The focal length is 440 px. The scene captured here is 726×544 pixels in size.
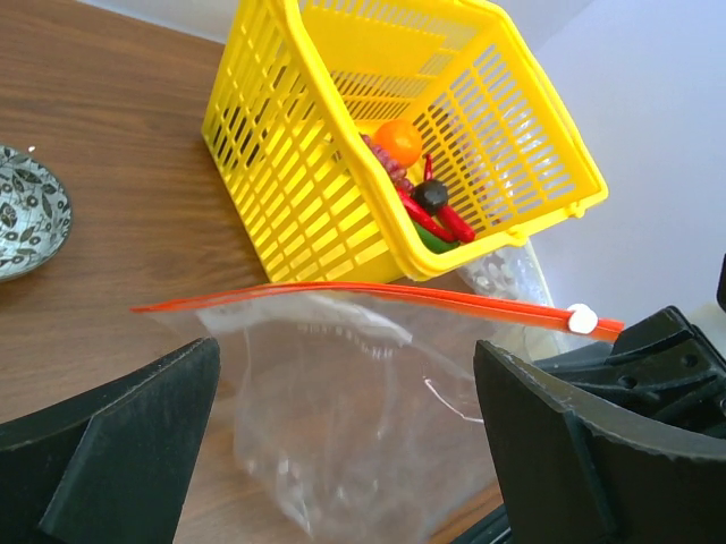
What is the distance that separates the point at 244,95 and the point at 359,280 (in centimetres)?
21.3

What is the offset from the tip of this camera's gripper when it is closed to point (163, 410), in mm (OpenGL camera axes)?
(-42, -9, 41)

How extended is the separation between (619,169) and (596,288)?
0.684 ft

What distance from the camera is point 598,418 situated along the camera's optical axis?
3.26 inches

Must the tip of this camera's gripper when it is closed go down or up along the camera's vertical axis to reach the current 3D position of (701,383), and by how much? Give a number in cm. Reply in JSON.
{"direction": "down", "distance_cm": 3.3}

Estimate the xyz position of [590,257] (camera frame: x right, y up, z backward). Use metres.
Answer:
(0.396, 0.032, -0.790)

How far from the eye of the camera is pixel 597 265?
0.782 metres

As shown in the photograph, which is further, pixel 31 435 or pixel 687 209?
pixel 687 209

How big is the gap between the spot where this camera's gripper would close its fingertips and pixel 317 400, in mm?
340

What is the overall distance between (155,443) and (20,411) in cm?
31.7

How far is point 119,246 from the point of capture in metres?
0.420

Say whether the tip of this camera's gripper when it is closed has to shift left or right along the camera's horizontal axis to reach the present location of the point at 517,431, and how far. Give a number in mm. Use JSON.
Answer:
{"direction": "right", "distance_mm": 44}

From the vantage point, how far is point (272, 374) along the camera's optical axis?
45.5 cm

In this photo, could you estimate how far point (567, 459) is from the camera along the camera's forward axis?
81 mm

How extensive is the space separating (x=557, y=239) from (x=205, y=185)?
2.089ft

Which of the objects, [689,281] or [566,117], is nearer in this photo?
[566,117]

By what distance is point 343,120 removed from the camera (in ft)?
1.024

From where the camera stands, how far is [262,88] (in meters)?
0.394

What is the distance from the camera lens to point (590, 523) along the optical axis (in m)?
0.073

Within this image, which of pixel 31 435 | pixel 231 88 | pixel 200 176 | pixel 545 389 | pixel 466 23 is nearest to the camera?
pixel 31 435

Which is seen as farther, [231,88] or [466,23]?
[466,23]

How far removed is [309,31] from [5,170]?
311mm

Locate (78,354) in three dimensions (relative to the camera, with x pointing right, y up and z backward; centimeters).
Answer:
(-24.4, -6.6, -36.6)

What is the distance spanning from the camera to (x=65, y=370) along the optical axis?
35.6 centimetres

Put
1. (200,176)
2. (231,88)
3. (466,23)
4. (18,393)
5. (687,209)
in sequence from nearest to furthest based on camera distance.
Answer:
(18,393) → (231,88) → (200,176) → (466,23) → (687,209)

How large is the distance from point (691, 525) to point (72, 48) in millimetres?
612

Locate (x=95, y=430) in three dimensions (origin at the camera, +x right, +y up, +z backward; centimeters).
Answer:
(-5.0, -2.8, -8.0)
